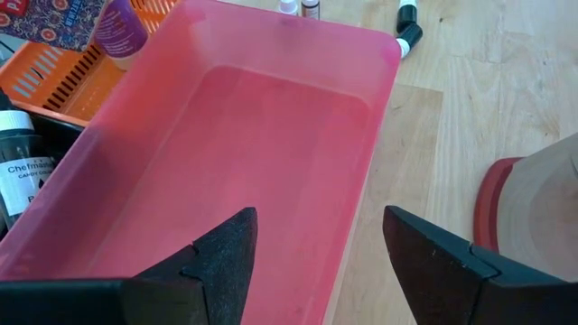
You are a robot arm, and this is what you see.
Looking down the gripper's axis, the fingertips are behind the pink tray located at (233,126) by 16.3cm.
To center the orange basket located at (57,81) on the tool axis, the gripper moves 23.0cm to the left and 3.7cm up.
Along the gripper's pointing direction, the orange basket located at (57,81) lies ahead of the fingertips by 18.3cm.
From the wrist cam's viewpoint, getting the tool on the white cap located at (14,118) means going up.
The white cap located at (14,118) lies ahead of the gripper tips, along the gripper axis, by 10.8cm.
